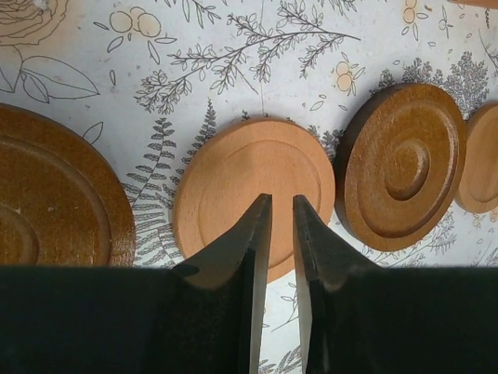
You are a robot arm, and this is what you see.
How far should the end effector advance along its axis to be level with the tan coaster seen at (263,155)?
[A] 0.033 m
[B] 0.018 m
A

